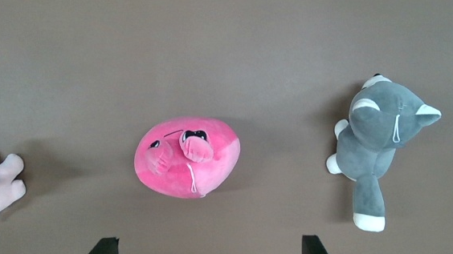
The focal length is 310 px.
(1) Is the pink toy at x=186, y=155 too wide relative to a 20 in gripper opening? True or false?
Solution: false
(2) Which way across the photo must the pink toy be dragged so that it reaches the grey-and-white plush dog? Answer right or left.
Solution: right
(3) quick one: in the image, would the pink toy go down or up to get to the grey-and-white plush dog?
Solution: up
